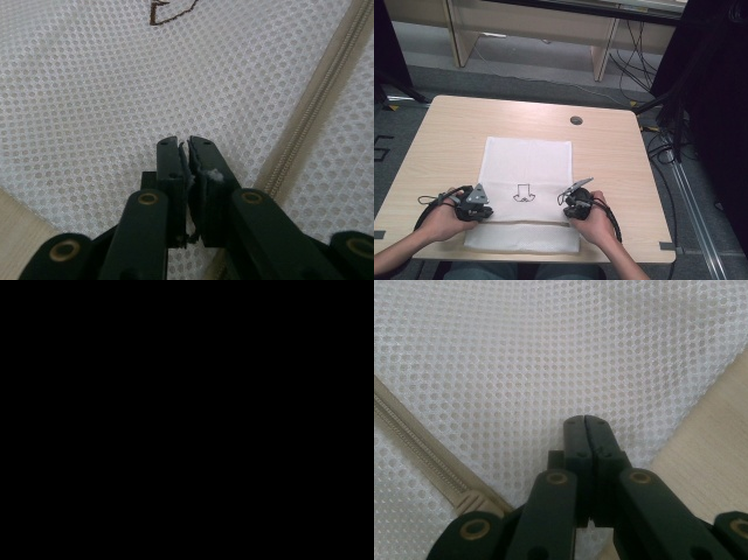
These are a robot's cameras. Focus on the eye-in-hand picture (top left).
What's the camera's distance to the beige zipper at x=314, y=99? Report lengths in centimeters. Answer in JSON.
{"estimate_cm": 13.5}
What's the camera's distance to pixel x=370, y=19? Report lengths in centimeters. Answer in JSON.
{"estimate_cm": 13.4}
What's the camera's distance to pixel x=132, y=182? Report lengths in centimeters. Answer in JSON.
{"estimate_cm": 11.8}
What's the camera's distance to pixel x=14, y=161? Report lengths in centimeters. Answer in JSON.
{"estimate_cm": 13.4}
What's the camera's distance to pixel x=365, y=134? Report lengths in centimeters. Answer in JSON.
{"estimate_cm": 12.7}
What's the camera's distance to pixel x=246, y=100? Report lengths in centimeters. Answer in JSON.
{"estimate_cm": 14.3}
